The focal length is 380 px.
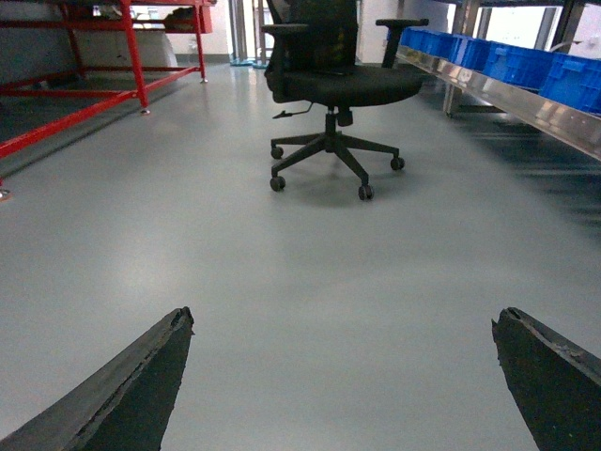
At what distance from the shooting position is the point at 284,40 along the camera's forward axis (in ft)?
4.366

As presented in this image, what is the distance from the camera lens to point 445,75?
2296mm

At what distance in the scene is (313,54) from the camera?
1610mm

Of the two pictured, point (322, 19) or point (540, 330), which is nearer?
point (540, 330)

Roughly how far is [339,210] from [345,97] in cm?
40.4

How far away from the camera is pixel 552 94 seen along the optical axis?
141.1 cm

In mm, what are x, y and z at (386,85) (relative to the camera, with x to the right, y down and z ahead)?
(291, -539, 1363)

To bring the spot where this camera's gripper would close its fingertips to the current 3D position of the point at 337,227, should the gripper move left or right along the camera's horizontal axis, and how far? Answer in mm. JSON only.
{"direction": "right", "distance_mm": 99}

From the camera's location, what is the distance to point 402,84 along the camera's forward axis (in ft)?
4.608

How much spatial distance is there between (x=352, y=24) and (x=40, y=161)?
163.2cm

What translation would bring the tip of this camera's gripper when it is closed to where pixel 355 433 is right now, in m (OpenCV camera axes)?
(0.079, 0.340, 0.574)

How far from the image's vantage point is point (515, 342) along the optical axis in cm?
8.8

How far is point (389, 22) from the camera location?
1552mm

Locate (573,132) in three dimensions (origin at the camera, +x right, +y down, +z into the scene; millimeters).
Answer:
(862, -327, 1205)

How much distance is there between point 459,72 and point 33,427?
240.9 cm

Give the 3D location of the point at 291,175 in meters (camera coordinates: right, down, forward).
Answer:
(-0.068, -0.263, 1.716)

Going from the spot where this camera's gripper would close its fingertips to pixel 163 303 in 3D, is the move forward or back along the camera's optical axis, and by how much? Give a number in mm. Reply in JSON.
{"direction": "forward", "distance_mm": 865}

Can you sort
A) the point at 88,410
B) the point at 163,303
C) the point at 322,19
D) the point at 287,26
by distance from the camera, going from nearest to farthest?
the point at 88,410 → the point at 163,303 → the point at 287,26 → the point at 322,19

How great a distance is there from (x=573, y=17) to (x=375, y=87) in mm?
1886

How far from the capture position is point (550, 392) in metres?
0.078

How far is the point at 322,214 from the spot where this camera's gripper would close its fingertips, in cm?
129.3

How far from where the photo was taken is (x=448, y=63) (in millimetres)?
2255

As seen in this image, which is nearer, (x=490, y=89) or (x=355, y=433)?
(x=355, y=433)

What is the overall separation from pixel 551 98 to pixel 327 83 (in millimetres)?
869

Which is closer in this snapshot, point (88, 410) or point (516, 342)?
point (88, 410)

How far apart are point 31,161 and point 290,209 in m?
1.394

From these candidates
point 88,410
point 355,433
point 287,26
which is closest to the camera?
point 88,410
